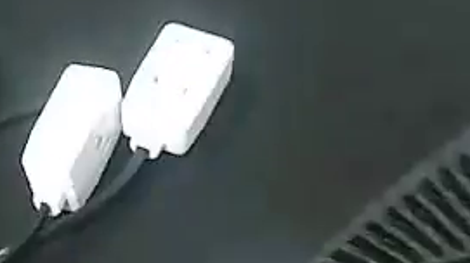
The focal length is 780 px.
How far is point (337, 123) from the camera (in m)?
0.320
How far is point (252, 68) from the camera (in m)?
0.342
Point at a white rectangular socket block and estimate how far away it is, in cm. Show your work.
Position in the image: (179, 82)
Edge pixels: (144, 148), (205, 34)
Size in pixels = sqrt((205 - 144)^2 + (148 - 34)^2) = 129 px
Actual size ≈ 5.3 cm
Distance = focal length * actual size / size in pixels = 780 * 5.3 / 129 = 32.0 cm
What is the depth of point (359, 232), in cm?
16.2
